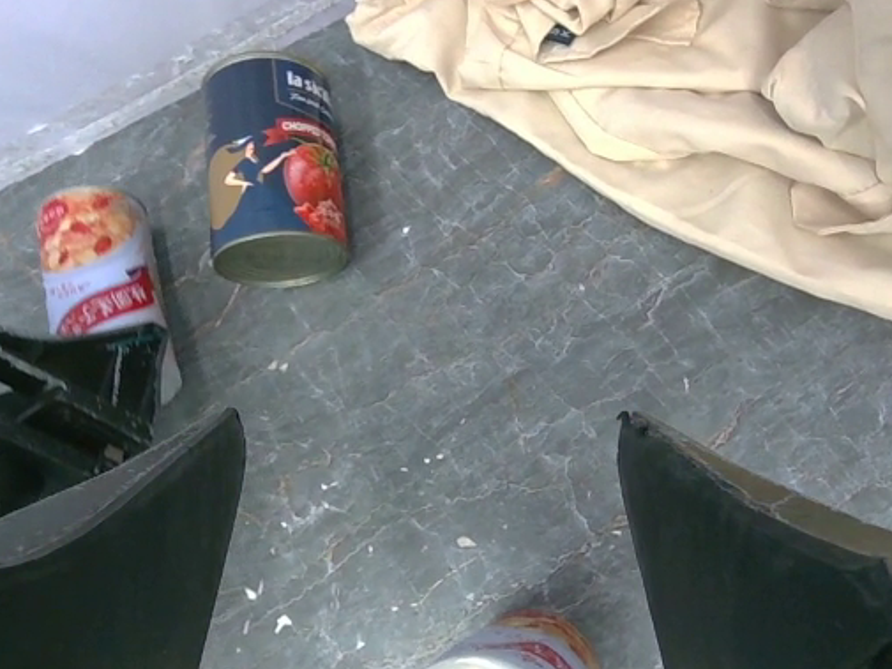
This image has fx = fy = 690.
Question: In the picture, if the dark can near column 278, row 205 slid a little to the right, would the sideways gap between the dark can near column 278, row 205 and the tall can near column 92, row 230 widen?
Answer: Yes.

Question: If I want a cropped picture showing the dark can near column 278, row 205 without the tall can near column 92, row 230, should I cut from the left or right side?
Answer: Left.

